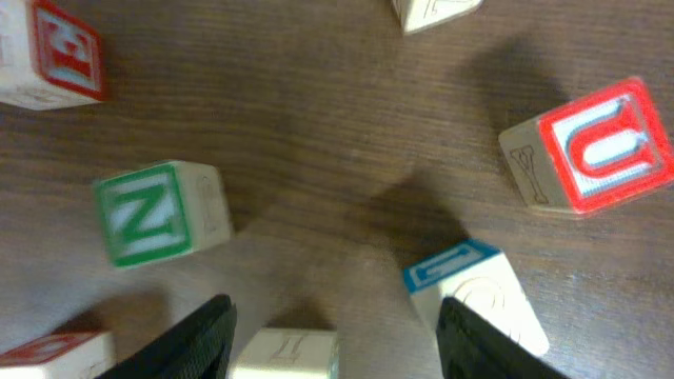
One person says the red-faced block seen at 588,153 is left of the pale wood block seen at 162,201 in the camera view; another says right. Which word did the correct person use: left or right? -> right
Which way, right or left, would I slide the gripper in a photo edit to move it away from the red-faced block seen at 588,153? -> left
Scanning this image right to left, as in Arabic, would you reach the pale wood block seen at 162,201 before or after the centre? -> after
